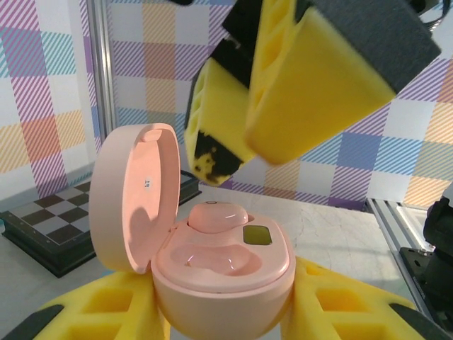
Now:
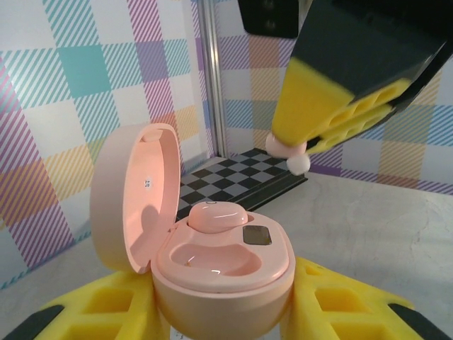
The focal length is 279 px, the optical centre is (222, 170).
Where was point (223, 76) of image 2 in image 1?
[116, 82]
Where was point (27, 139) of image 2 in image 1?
out of view
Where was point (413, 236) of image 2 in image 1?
[292, 242]
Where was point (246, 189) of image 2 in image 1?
hidden
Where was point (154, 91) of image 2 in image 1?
[27, 88]
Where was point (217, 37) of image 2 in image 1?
[110, 40]
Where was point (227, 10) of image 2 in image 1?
[121, 13]
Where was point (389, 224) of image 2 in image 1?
hidden
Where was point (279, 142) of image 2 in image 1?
moved
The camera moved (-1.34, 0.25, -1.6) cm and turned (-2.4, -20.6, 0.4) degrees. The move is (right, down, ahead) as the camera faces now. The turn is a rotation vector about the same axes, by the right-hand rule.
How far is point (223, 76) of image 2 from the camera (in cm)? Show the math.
In image 1: (116, 82)
Lens distortion: small
Without the rotation = (116, 82) rotated by (2.4, 20.6, -0.4) degrees = (220, 76)
Parallax in x = 220 − 223 = -3 px, too small to triangulate
Depth by eye ≈ 84.0 cm
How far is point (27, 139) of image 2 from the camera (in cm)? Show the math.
In image 1: out of view, so can't triangulate
Depth by eye ≈ 46.5 cm
